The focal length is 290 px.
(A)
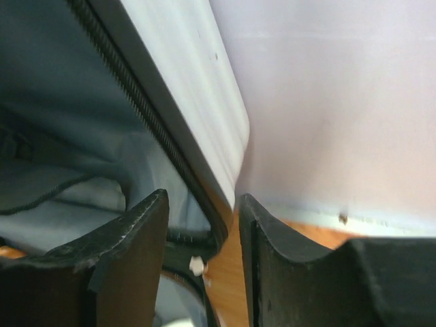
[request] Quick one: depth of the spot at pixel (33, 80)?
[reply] Depth: 28.3 centimetres.
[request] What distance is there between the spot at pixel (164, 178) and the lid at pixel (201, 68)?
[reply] About 15.0 centimetres.
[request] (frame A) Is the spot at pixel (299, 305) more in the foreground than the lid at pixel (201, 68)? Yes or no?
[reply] Yes.
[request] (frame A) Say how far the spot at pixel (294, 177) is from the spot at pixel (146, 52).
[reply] Approximately 24.5 centimetres.
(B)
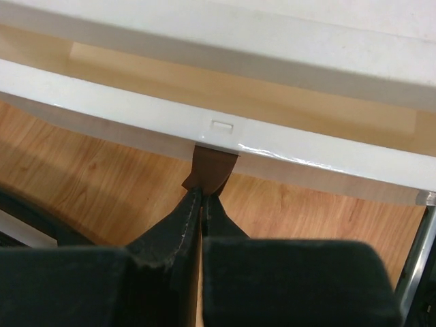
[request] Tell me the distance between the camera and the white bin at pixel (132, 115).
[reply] Roughly 11.5 centimetres from the viewpoint.
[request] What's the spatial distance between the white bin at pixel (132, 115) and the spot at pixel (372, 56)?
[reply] About 8.8 centimetres.
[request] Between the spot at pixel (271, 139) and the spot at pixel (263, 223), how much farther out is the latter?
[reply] Estimated 21.9 centimetres.
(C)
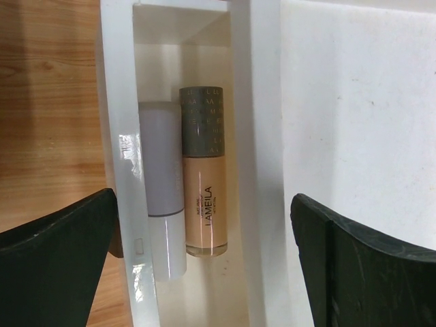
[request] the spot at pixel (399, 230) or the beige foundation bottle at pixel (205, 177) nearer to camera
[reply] The beige foundation bottle at pixel (205, 177), by the look of it.
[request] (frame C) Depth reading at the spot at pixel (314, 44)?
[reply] Somewhere near 16.8 centimetres.
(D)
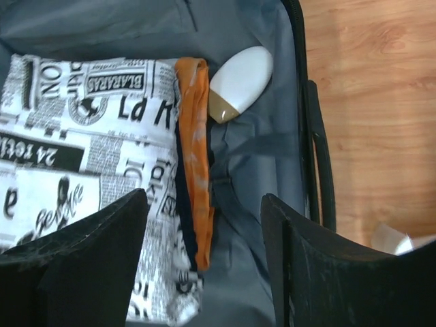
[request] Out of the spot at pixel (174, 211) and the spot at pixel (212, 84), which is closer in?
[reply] The spot at pixel (174, 211), I think.
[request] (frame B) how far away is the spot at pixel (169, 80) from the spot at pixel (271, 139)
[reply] 10.0 centimetres
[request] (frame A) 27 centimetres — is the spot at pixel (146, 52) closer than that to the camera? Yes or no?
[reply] Yes.
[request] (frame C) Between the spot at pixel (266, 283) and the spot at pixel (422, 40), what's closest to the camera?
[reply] The spot at pixel (266, 283) is closer to the camera.
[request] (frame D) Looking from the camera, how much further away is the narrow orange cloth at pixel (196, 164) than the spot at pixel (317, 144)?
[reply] 8.8 centimetres more distance.
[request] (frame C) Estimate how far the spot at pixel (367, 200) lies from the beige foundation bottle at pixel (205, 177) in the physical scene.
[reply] It's about 10.6 centimetres.
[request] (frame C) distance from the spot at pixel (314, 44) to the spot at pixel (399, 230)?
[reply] Somewhere around 13.6 centimetres.
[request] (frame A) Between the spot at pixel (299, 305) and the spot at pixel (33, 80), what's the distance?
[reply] Just about 32.1 centimetres.
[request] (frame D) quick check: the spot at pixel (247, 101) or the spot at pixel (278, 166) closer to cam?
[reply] The spot at pixel (278, 166) is the nearer one.
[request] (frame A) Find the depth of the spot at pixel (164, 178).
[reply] About 28.7 centimetres from the camera.
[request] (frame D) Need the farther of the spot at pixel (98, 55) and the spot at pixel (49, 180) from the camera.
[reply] My answer is the spot at pixel (98, 55).
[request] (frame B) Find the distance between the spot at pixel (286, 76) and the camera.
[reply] The spot at pixel (286, 76) sits about 10.6 centimetres away.
